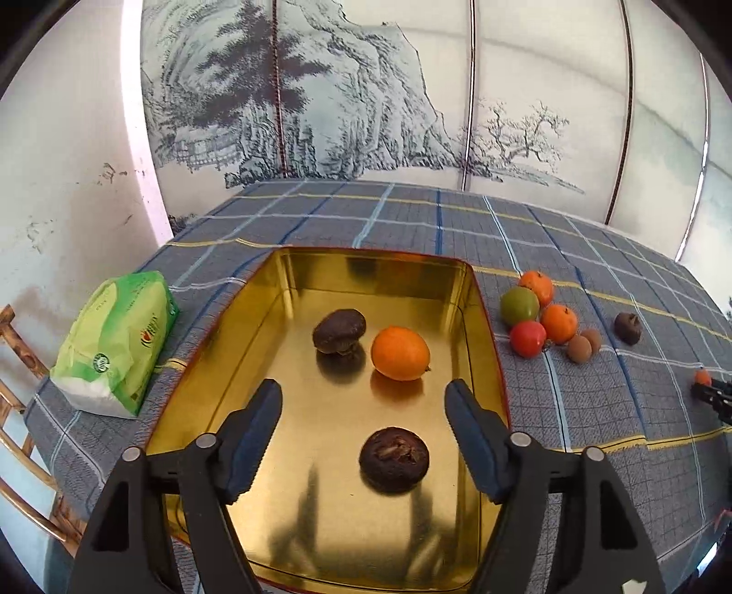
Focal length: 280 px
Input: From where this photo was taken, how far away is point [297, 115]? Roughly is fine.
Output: 59 centimetres
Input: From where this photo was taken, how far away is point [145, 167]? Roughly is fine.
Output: 67 centimetres
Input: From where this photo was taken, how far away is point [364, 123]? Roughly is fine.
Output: 60 centimetres
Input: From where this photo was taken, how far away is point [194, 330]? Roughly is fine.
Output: 20 centimetres
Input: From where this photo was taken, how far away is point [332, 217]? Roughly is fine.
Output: 43 centimetres
